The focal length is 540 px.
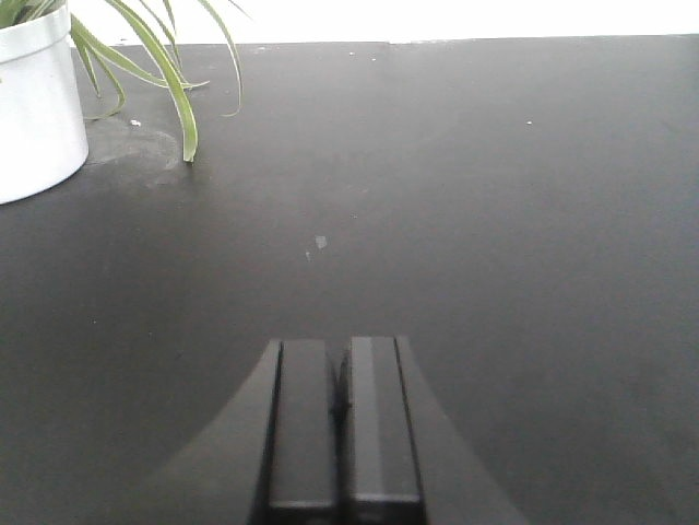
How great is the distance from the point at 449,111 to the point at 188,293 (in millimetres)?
347

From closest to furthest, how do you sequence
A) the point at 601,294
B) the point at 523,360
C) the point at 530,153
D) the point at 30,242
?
the point at 523,360
the point at 601,294
the point at 30,242
the point at 530,153

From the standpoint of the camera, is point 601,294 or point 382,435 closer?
point 382,435

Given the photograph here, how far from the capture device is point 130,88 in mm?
638

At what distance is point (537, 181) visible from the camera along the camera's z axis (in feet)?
1.428

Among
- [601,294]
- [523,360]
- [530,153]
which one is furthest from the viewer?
[530,153]

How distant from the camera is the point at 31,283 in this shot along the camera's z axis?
13.77 inches

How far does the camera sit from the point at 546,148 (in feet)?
1.575

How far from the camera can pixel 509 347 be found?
0.963 feet

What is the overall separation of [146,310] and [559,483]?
239 millimetres

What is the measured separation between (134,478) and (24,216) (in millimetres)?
264

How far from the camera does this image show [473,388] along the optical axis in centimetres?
27.1

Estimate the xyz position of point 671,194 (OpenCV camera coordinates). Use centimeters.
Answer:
(25.0, -3.7, 41.2)

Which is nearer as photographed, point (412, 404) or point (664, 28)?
point (412, 404)

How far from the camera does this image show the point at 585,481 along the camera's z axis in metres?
0.230

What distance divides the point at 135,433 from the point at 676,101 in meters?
0.582

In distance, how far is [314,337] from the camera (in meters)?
0.304

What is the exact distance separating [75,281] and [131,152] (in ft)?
0.608

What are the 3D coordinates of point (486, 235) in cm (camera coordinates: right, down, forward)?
(10.2, -0.5, 37.7)

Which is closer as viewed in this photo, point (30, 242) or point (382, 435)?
point (382, 435)

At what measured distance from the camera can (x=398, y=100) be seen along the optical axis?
1.921ft

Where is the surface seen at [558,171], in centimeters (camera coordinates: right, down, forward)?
(17.9, -5.9, 44.6)

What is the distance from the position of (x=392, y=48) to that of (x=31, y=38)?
0.475m
